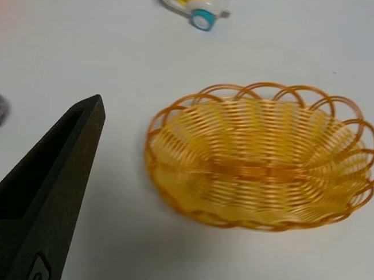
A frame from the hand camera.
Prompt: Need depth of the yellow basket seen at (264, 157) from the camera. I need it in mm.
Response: 311

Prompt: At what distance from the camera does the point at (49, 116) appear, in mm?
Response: 357

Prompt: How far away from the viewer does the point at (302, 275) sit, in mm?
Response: 293

